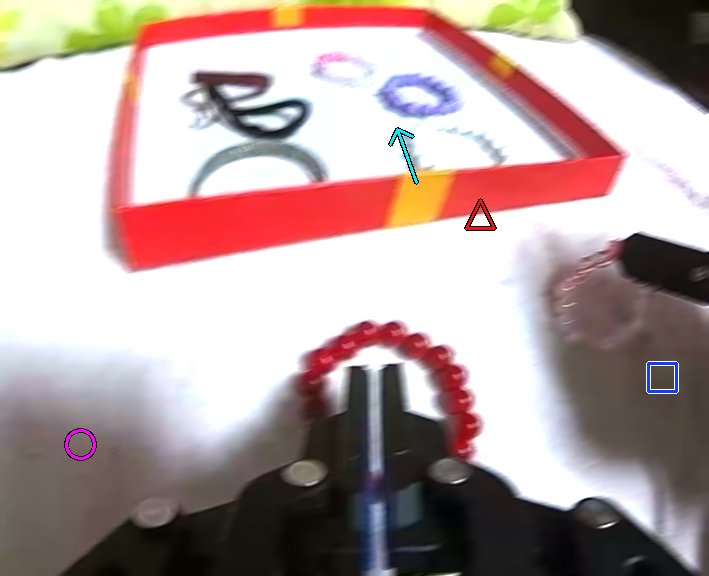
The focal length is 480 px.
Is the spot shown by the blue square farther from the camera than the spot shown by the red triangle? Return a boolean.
false
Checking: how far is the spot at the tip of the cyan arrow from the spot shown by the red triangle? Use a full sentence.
In the real scene, the spot at the tip of the cyan arrow and the spot shown by the red triangle are separated by 8.1 centimeters, point to point.
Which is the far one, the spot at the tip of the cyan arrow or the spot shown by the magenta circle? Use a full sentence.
Of the spot at the tip of the cyan arrow and the spot shown by the magenta circle, the camera is farther from the spot at the tip of the cyan arrow.
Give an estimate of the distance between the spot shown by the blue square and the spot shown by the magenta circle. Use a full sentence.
The Euclidean distance from the spot shown by the blue square to the spot shown by the magenta circle measures 22.4 centimeters.
